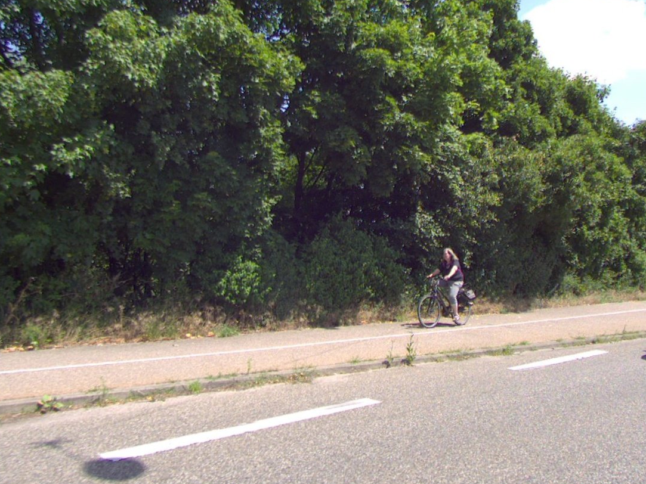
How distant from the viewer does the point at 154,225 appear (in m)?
10.3

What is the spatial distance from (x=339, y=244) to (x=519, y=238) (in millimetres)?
7278

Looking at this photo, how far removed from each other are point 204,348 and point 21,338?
286 cm

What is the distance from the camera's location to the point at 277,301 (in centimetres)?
1199

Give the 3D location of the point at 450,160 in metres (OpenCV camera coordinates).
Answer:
(3.24, -2.01, 15.40)

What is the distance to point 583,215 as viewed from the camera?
768 inches

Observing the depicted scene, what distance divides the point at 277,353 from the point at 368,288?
4.82 m

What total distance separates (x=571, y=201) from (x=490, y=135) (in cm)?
295

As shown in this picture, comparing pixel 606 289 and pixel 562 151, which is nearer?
pixel 562 151

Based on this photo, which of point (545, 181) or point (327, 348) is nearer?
point (327, 348)

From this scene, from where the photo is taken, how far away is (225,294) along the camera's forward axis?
11208 millimetres

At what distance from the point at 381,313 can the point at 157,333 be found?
18.0ft

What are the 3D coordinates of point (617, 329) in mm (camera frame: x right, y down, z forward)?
(6281, 1817, 12887)

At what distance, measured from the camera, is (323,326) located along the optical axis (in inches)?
482

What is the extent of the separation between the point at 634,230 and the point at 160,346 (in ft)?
81.3

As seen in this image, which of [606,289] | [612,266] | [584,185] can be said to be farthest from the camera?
[612,266]

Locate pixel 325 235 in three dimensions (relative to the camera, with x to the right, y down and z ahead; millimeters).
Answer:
(57, -175, 15628)

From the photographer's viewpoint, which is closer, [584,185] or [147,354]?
[147,354]

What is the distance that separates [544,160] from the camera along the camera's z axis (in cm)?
1776

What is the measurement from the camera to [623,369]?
8.58 metres

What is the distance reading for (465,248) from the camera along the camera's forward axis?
1629 cm

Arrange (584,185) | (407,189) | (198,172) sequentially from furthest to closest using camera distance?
(584,185), (407,189), (198,172)

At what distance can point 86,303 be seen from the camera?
10249 mm
